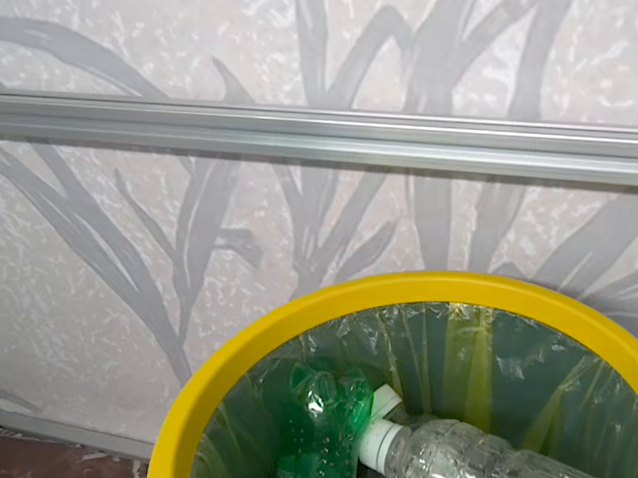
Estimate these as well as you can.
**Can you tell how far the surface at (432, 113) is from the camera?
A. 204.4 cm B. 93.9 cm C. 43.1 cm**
C.

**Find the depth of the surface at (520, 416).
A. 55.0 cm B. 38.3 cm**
B.

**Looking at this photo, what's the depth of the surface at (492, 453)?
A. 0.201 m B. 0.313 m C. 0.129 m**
B.

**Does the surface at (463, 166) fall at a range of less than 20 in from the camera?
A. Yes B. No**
A.

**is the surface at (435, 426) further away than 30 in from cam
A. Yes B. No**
B.

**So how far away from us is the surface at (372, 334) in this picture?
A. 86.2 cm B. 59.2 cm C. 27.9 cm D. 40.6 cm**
D.

